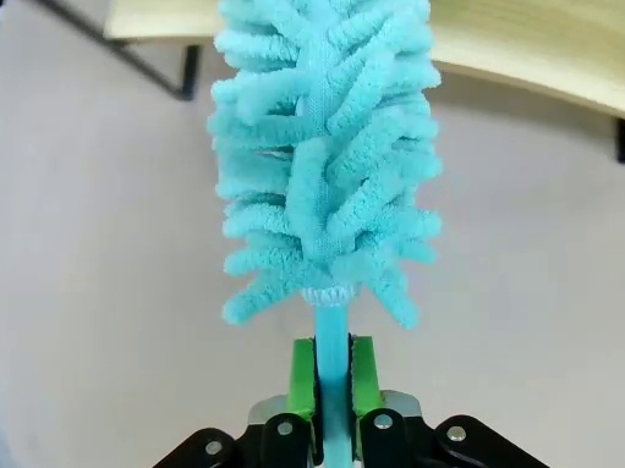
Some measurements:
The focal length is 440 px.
Of the pair pixel (x=493, y=193) and pixel (x=387, y=227), the one farther out is pixel (x=493, y=193).
Pixel (x=491, y=172) has a depth from the camera of thirty-six centimetres.
In this image, the depth of pixel (x=517, y=342) is roughly thirty-seven centimetres.
For pixel (x=109, y=255) versus pixel (x=303, y=207), closer to the camera is pixel (x=303, y=207).
